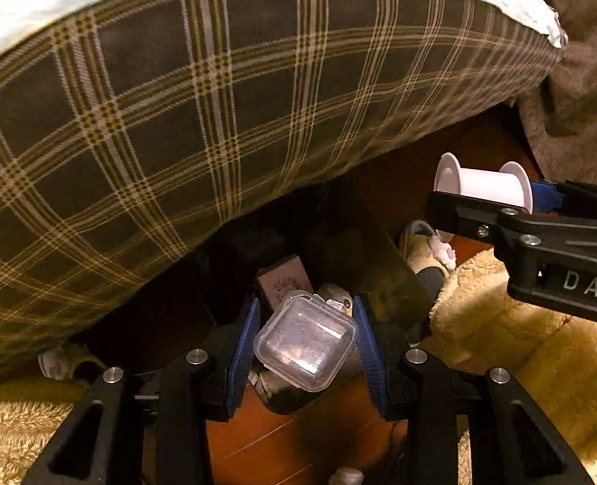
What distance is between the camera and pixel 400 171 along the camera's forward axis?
0.605 meters

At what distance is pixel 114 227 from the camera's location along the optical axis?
0.108 m

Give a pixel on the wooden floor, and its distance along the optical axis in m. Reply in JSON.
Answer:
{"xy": [288, 448], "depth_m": 0.379}

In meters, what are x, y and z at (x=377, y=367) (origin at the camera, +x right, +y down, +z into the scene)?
(0.023, 0.037, 0.077)

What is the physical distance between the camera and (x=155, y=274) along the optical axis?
18.1 centimetres

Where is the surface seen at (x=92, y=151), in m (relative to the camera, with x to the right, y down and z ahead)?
(-0.070, -0.029, 0.075)

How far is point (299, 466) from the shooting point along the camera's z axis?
1.208 ft

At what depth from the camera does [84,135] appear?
0.068 meters

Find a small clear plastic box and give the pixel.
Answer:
(305, 340)

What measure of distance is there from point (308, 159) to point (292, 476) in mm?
478

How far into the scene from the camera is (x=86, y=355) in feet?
1.096

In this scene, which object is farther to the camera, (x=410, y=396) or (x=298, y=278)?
(x=298, y=278)

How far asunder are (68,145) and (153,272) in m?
0.122

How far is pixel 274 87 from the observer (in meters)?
0.101

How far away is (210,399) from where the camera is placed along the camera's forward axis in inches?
2.56

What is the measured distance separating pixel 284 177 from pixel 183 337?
1.136 ft

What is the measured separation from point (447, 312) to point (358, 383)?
0.643 ft

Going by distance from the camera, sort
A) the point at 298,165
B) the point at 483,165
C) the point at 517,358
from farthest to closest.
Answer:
1. the point at 483,165
2. the point at 517,358
3. the point at 298,165

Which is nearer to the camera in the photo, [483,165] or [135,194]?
[135,194]
